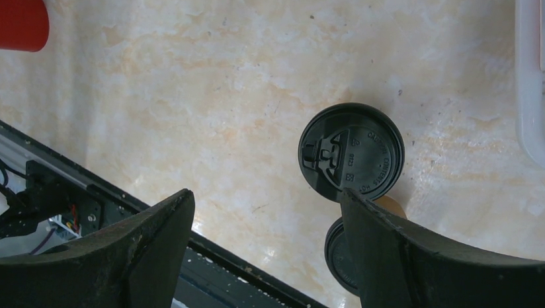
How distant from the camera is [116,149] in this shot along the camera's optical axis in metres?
0.48

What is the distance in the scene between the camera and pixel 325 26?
31.3 cm

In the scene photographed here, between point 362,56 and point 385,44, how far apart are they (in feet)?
0.08

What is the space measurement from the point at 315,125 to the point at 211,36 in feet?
0.68

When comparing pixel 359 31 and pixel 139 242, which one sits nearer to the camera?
pixel 139 242

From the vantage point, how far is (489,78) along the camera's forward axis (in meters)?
0.27

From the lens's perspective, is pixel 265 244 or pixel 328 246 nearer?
pixel 328 246

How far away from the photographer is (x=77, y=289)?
61 mm

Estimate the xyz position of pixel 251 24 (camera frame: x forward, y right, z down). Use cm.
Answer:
(34.2, -2.6, -15.6)

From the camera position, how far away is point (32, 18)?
0.44 metres

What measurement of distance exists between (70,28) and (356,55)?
1.449 feet

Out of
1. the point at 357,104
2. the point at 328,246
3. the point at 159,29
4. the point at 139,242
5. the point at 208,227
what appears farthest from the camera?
the point at 208,227

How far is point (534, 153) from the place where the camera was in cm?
18.6

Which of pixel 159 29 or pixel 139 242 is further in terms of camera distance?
pixel 159 29

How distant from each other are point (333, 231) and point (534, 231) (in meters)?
0.21

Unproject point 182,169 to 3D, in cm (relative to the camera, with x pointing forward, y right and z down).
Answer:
(43.5, -13.7, 2.4)

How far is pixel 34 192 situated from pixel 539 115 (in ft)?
2.21

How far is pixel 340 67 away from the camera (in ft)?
1.04

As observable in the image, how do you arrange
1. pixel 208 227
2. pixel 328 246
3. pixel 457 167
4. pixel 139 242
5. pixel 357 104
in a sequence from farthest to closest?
pixel 208 227 → pixel 457 167 → pixel 328 246 → pixel 357 104 → pixel 139 242

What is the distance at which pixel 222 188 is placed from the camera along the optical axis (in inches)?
16.41

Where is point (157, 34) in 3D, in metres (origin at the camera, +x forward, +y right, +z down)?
(0.392, -0.159, -0.165)

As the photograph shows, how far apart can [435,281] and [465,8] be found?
298 mm

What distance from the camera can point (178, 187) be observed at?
44.7 cm
